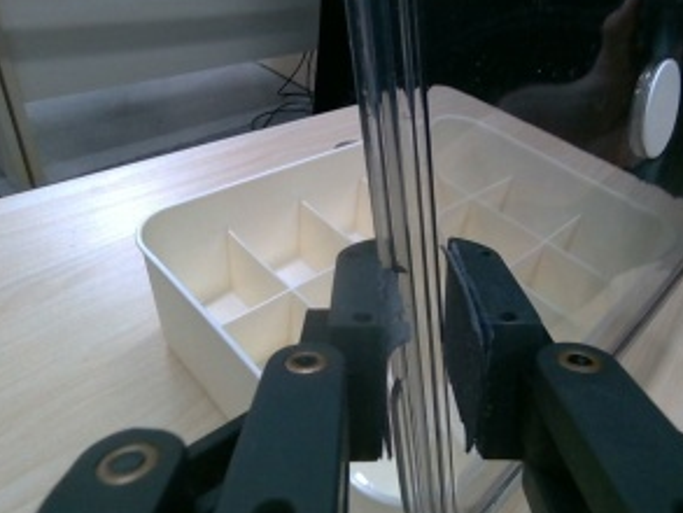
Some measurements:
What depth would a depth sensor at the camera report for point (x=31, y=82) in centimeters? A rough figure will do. 128 centimeters.
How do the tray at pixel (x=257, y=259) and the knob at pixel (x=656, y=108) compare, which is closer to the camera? The knob.
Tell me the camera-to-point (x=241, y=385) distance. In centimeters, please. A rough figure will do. 22 centimeters.
